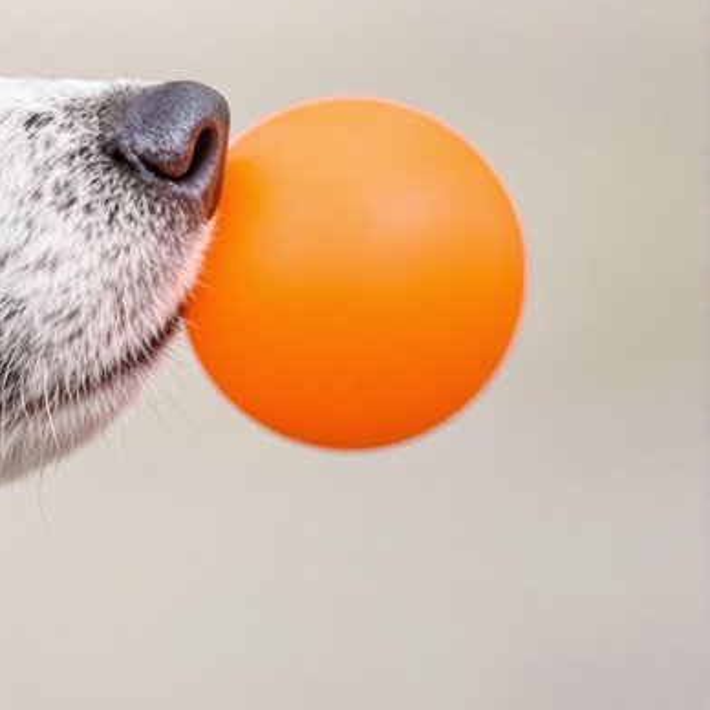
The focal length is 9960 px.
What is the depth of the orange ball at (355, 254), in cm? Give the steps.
Edges: (355, 98), (355, 452)
Physical span ≈ 6.3 cm
Apparent span = 452 - 98 = 354 px
Distance from the camera = focal length · physical span / apparent span = 9960 · 6.3 / 354 = 177.3 cm
